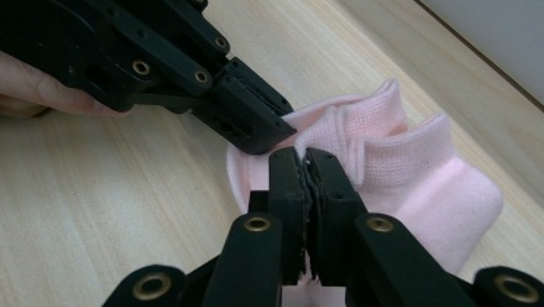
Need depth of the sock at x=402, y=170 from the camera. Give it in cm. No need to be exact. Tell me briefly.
From where the picture was taken, the sock at x=402, y=170 is about 11 centimeters away.

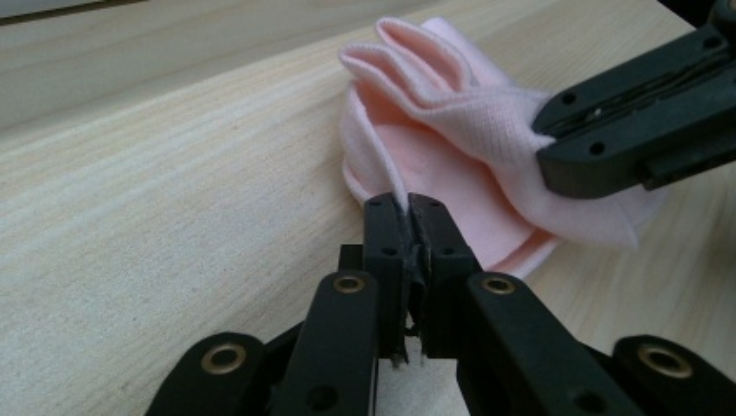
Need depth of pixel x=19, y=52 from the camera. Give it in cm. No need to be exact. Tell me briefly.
From where the picture was taken, pixel x=19, y=52 is about 11 centimeters away.

